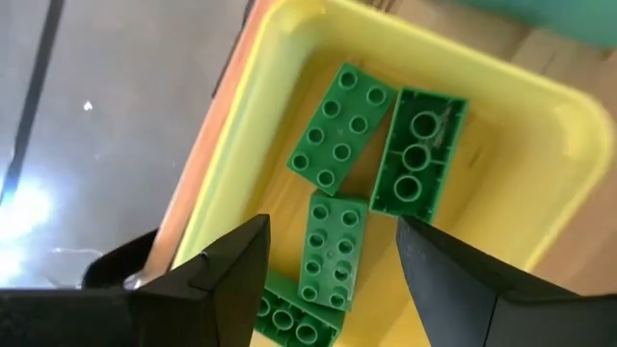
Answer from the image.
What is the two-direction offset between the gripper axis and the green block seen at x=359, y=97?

right: 1.4 centimeters / up: 3.9 centimeters

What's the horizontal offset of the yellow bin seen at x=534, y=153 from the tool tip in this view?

right: 9.1 centimeters

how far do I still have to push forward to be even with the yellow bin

roughly 3.8 centimeters

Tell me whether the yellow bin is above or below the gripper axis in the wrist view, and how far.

up: 1.7 centimeters

